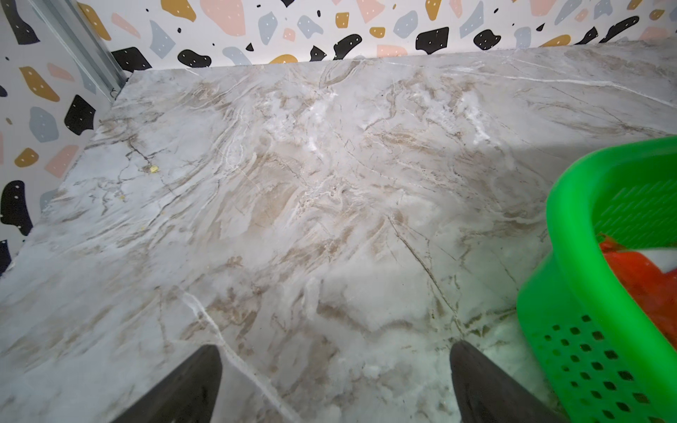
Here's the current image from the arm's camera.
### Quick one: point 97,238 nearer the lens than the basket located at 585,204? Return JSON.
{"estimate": false}

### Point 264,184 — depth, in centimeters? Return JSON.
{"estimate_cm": 23.8}

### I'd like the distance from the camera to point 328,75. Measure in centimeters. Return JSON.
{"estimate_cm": 35.1}

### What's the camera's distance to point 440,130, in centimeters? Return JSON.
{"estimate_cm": 28.5}

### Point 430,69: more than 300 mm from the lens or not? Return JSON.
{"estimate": true}

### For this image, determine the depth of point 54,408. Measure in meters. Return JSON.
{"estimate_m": 0.145}

